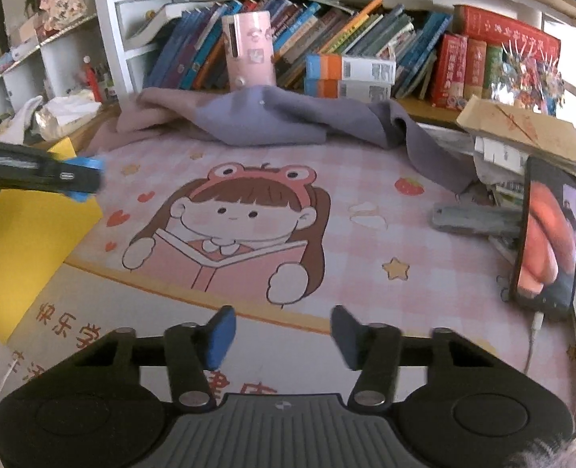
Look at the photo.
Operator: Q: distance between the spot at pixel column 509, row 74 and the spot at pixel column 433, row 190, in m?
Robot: ~0.262 m
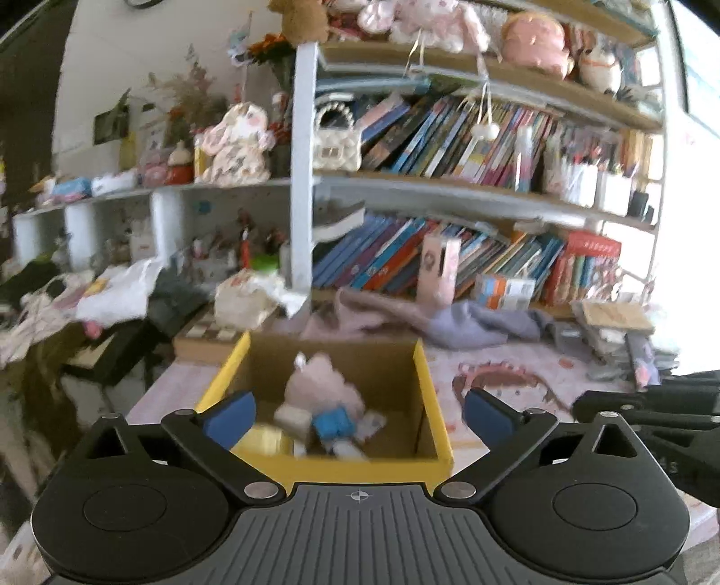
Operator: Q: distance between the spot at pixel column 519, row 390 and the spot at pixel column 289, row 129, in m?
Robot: ~0.702 m
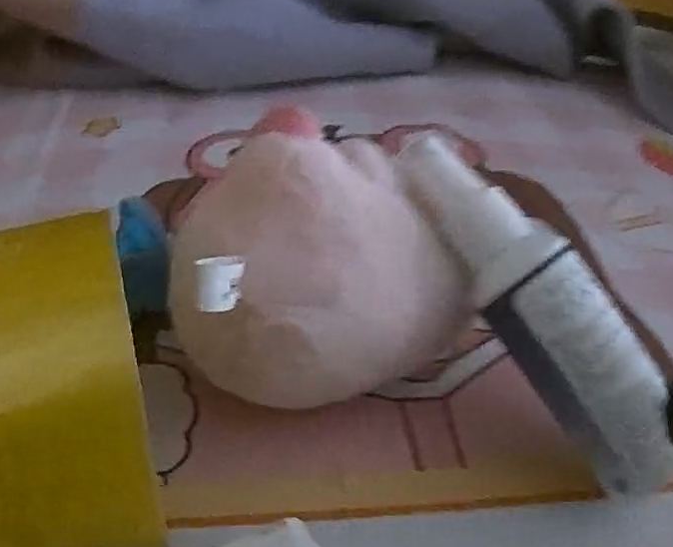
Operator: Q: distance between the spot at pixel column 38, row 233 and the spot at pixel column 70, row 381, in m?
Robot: ~0.041 m
